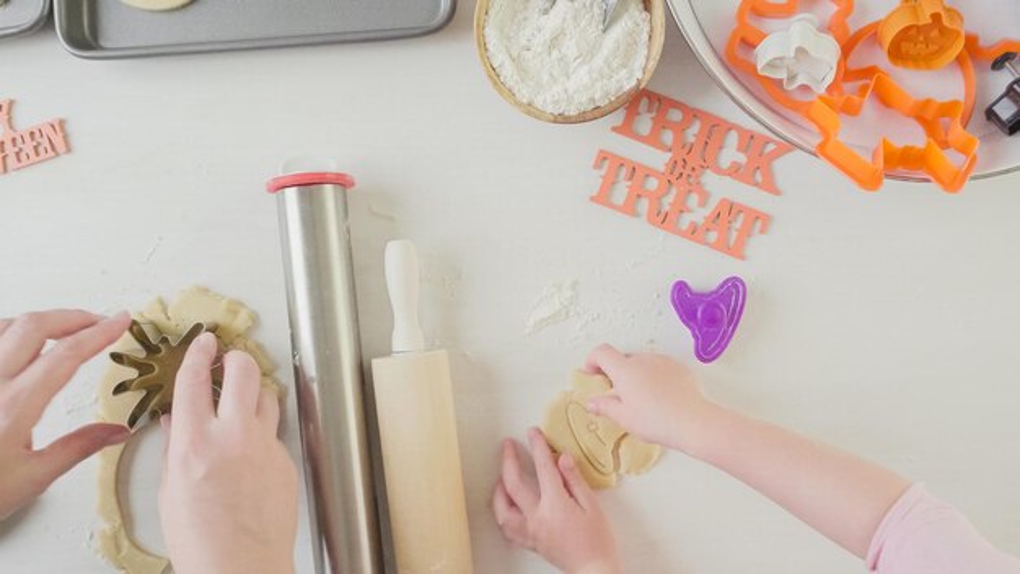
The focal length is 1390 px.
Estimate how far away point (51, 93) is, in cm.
103.6
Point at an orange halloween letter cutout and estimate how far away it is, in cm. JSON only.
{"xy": [688, 172], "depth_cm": 103.7}
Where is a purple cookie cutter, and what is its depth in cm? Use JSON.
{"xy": [711, 315], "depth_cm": 102.6}
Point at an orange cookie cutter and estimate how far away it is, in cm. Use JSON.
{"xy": [890, 152], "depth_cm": 98.2}
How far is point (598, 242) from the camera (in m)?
1.04
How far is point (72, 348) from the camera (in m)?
0.97
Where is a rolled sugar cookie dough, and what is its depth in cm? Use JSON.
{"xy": [595, 436], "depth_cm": 102.6}
